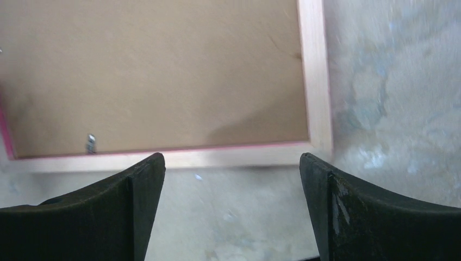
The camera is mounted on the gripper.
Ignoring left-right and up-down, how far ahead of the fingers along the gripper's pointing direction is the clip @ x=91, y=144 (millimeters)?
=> 54 mm
